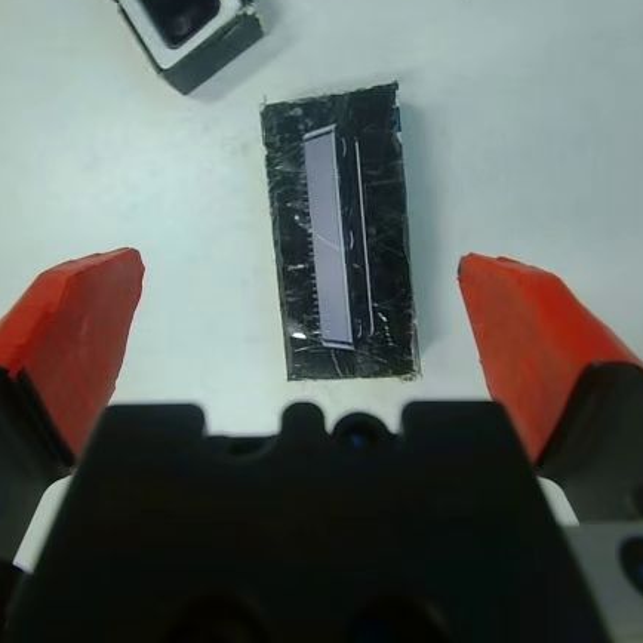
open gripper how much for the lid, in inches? 2.1 inches
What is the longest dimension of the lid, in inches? 4.3 inches
